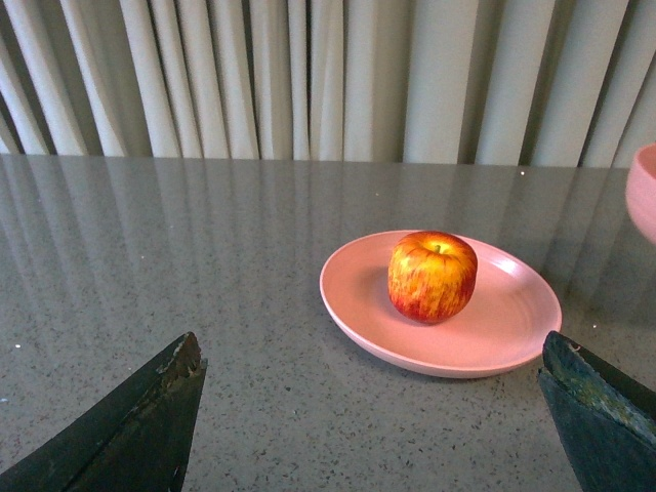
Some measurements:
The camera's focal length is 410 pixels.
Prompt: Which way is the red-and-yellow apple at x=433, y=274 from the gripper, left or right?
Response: Right

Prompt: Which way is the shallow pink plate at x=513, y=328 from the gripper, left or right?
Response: Right

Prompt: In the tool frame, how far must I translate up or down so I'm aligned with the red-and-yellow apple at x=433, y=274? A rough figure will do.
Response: 9 centimetres down

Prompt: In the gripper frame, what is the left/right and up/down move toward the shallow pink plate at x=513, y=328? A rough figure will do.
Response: 14 centimetres right / 15 centimetres down

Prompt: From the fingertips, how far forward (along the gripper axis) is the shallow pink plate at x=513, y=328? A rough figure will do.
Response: 18 centimetres

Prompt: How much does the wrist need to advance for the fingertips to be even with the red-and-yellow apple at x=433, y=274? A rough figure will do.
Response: 17 centimetres

